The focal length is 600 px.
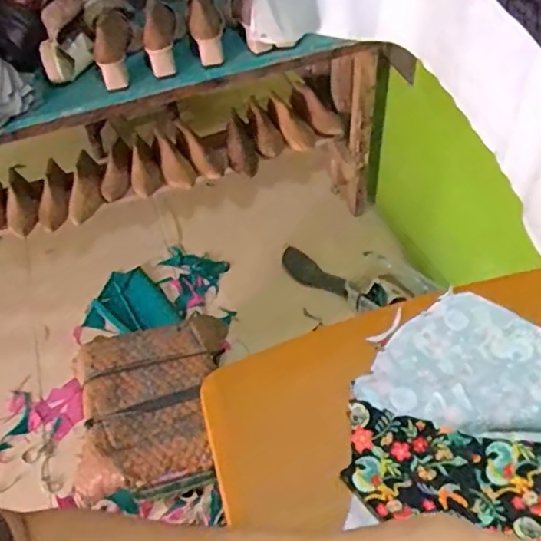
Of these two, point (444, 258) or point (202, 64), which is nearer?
point (202, 64)

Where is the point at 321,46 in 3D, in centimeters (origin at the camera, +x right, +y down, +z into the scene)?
(10.5, -45.7, 120.7)

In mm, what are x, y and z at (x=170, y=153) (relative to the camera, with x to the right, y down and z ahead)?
(-262, -308, 1553)

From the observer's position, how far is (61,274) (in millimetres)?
1658

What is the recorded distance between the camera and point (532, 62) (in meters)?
0.857

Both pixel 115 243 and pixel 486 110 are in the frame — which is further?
pixel 115 243

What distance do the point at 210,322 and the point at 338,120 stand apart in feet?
2.239

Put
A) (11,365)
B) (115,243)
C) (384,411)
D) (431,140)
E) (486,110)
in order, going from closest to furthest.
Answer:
(384,411) → (486,110) → (431,140) → (11,365) → (115,243)

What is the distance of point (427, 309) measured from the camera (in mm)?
713

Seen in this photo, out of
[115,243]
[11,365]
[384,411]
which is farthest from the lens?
[115,243]

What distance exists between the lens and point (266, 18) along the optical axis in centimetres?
117.5

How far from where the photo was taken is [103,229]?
169.9 centimetres

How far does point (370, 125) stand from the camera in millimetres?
1475

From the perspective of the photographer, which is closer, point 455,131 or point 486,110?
point 486,110

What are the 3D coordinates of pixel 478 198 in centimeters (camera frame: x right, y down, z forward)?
(47.5, -16.5, 136.3)

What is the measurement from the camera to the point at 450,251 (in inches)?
57.38

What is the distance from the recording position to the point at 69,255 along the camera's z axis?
1.679 meters

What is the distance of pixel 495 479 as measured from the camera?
59.1 cm

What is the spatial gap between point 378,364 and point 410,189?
897mm

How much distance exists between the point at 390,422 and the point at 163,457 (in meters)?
0.586

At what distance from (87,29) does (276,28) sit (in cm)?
37.9

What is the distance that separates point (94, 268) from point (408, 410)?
48.65 inches

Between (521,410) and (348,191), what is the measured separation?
3.645ft
